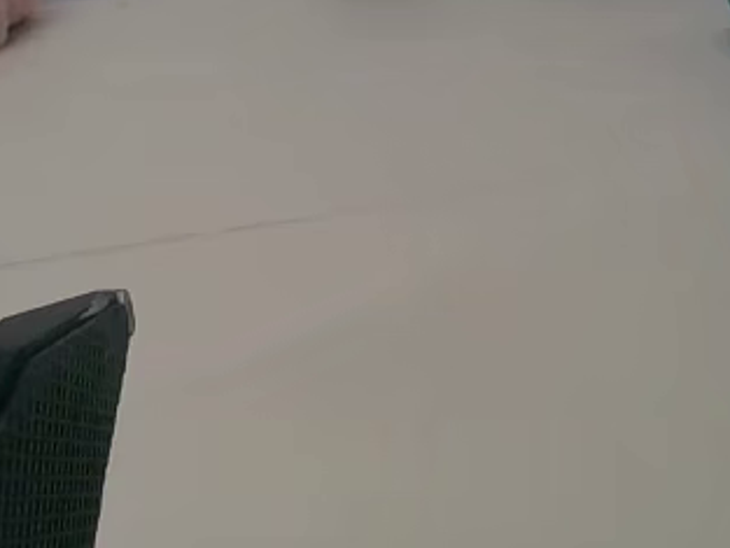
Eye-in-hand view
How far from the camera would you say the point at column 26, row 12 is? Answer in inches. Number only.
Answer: 23.6
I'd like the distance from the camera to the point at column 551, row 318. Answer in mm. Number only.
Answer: 232
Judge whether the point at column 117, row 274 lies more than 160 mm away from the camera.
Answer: yes
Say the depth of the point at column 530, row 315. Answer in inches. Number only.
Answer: 9.3
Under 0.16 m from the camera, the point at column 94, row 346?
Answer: yes
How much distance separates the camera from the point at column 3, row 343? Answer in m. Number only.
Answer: 0.080
